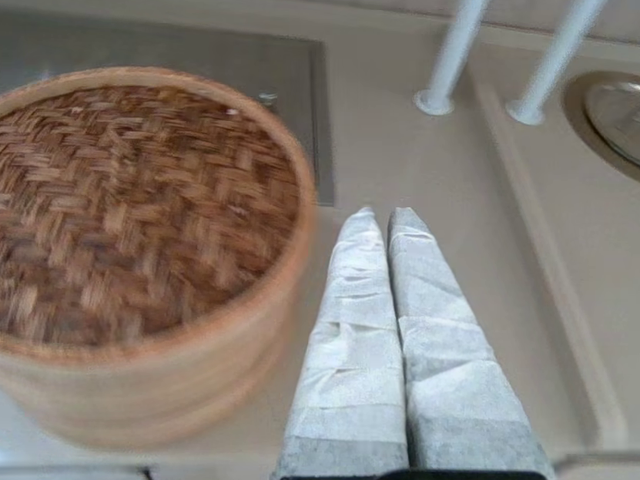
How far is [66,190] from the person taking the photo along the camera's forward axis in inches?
13.92

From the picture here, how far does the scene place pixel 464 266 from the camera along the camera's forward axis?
0.566 metres

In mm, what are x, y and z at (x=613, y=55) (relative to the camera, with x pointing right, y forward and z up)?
(543, 900, 340)

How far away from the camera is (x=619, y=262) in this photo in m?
0.605

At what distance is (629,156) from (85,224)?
74.8 centimetres

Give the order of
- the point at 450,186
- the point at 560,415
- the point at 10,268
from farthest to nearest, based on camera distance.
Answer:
the point at 450,186
the point at 560,415
the point at 10,268

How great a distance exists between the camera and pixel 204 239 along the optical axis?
1.128 feet

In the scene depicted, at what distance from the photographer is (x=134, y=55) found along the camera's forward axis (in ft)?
2.403

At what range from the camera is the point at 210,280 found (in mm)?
327

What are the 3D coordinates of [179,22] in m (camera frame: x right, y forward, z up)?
(-0.221, 0.790, 0.342)

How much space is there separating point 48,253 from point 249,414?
0.705 feet

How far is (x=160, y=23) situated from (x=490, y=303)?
25.32 inches

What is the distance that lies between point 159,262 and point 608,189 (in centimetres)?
62.1

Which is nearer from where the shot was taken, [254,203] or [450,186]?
[254,203]

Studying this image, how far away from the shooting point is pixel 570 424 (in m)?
0.466

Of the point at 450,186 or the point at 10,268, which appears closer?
the point at 10,268

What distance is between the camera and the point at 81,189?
13.99 inches

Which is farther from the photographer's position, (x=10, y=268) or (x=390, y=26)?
(x=390, y=26)

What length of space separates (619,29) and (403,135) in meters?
0.520

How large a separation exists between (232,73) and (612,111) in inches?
24.06

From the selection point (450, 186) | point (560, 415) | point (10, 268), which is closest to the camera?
point (10, 268)

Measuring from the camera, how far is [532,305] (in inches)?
21.30

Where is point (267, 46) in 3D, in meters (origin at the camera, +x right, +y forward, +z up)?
(-0.081, 0.779, 0.301)
